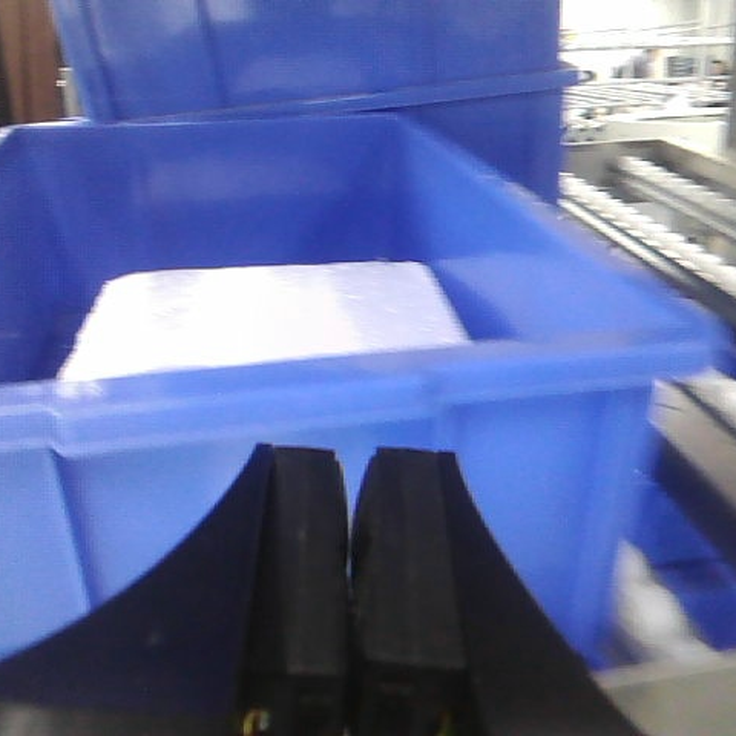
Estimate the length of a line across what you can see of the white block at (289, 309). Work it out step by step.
Physical size ≈ 24.5 cm
Edge pixels: (80, 330), (445, 295)
Size in the image = √((445 - 80)² + (330 - 295)²) = 367 px
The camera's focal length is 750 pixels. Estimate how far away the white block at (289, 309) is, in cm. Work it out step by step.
Depth = focal length · physical size / size in the image = 750 · 24.5 / 367 = 50.1 cm
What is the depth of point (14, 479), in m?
0.252
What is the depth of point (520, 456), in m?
0.289
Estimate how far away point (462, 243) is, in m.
0.508
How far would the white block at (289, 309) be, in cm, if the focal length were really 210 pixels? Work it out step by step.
Depth = focal length · physical size / size in the image = 210 · 24.5 / 367 = 14.0 cm
